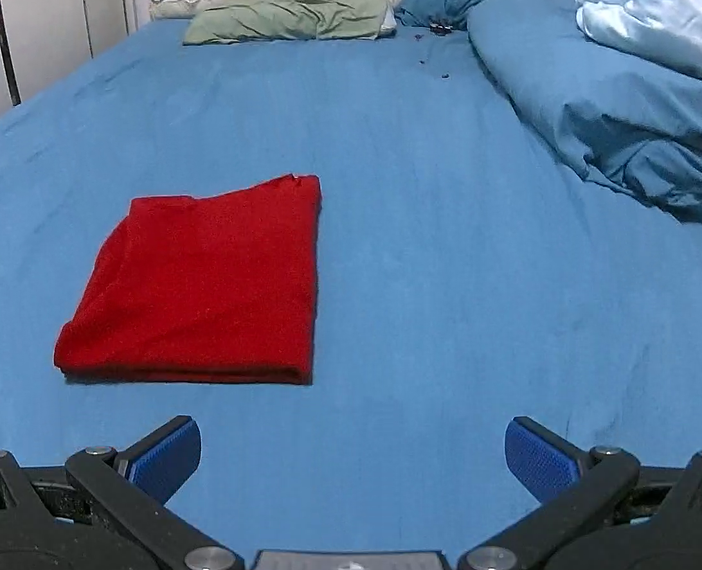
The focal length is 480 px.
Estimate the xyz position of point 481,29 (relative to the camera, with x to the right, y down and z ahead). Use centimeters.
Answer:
(33.5, -66.9, 108.3)

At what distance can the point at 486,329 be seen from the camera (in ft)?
1.375

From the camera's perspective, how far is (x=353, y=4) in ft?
4.902

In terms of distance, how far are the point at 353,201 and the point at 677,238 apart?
46.1 cm

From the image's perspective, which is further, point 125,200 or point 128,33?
point 128,33

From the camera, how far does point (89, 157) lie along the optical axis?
0.769 metres

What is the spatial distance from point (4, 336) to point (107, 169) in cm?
40.9

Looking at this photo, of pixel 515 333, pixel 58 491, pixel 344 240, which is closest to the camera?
pixel 58 491

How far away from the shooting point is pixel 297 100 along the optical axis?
38.86 inches

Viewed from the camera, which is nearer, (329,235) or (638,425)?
(638,425)

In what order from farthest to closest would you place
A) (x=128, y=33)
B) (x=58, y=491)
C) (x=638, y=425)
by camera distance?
(x=128, y=33) > (x=638, y=425) > (x=58, y=491)

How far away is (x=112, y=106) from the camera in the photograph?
1.018m

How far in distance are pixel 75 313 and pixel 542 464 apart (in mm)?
450

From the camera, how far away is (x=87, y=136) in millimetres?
860

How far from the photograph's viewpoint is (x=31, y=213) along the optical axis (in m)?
0.610

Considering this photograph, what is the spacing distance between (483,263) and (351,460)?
0.916ft

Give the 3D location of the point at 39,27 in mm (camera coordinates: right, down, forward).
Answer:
(-1016, -875, 1158)

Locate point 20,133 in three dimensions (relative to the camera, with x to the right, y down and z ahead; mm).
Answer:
(-775, -373, 890)

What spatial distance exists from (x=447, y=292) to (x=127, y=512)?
0.418 metres

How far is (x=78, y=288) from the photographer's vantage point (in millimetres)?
462

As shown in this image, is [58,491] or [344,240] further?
[344,240]

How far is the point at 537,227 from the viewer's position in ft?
1.857

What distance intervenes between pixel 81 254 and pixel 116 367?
0.224 m
